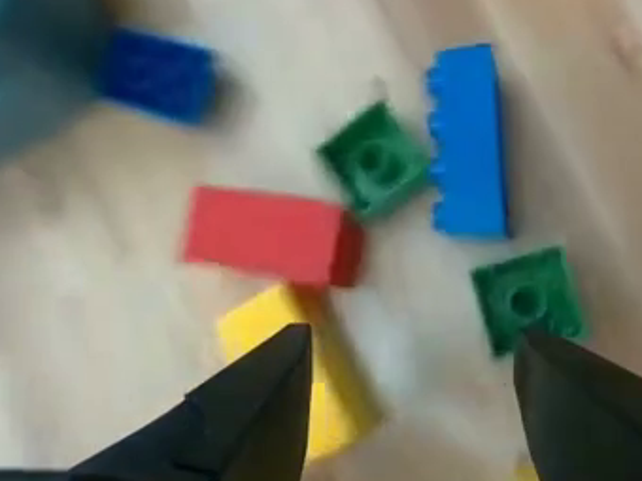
(1) Please, the length of the blue block at column 461, row 78 (mm)?
Solution: 66
(2) Please, the length of the red block at column 286, row 236 (mm)?
Solution: 67
(3) What's the actual width across the blue block at column 461, row 78 (mm)?
Solution: 22
(4) I'm curious how wide the green square block at column 378, row 163 is. Give it in mm.
Solution: 31
(5) Would a ruler show the red block at column 286, row 236 as wider than 50 mm? True or false?
Solution: False.
(6) Report the depth value at the red block at column 286, row 236. Give it in mm.
Solution: 222
(7) The blue block at column 461, row 78 — depth (mm)?
Solution: 209
